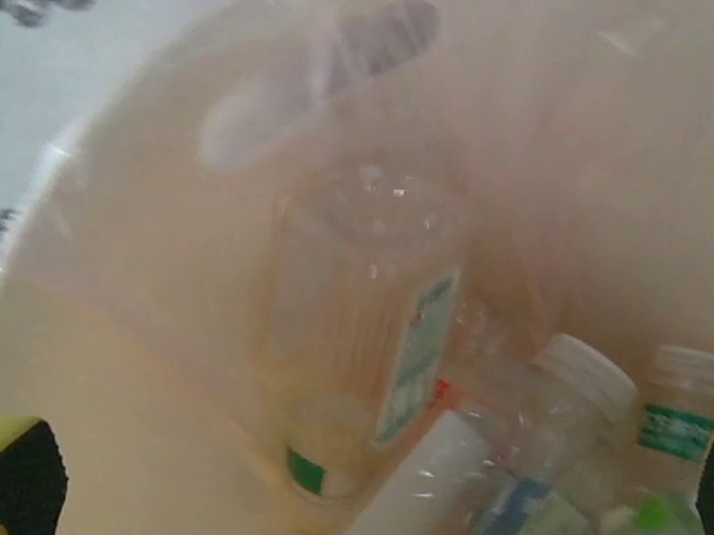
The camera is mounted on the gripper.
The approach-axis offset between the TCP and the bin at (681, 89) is 15.7 cm.
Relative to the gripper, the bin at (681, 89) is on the right.
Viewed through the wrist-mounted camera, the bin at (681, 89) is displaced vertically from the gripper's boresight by 0.4 cm up.
